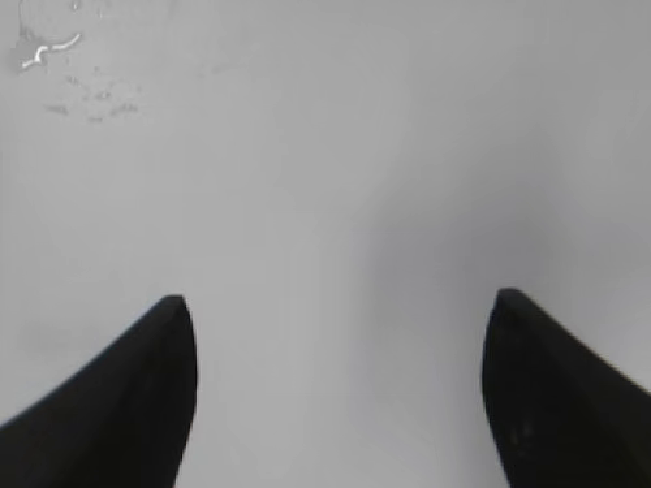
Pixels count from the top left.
From where the picture was taken, the spot at pixel (332,11) is about 333 mm away.
Between the spot at pixel (129,106) and the spot at pixel (495,332), the lens is nearest to the spot at pixel (495,332).
The estimated depth of the spot at pixel (168,383) from the camera is 105 mm.
Looking through the camera, the spot at pixel (102,338) is about 355 mm away.
